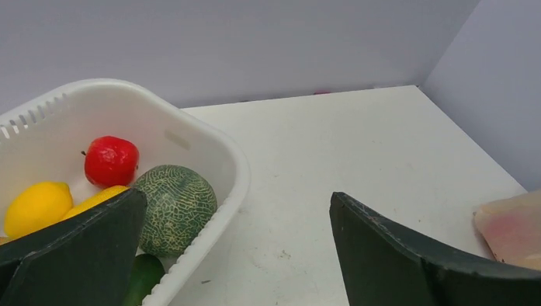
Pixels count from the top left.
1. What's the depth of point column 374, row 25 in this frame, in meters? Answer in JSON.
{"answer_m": 0.744}
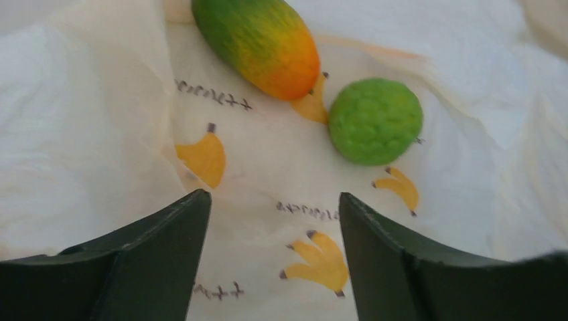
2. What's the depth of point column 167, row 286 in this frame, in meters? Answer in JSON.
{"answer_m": 0.099}
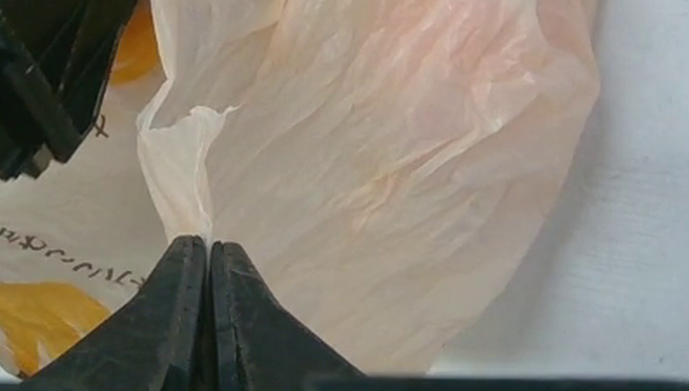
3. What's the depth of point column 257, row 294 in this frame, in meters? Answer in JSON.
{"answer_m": 0.110}
